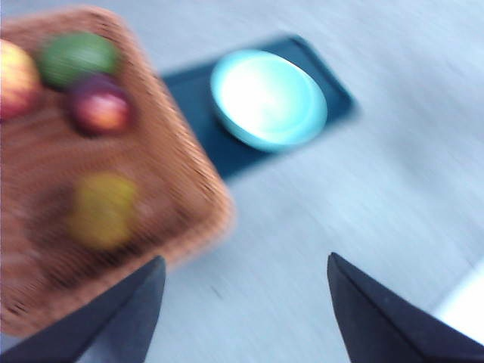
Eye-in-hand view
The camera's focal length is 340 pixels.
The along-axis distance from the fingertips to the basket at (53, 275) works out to 0.15 m.
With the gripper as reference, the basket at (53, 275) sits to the left.
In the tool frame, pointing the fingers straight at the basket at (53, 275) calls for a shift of 0.17 m to the left and 0.11 m down.
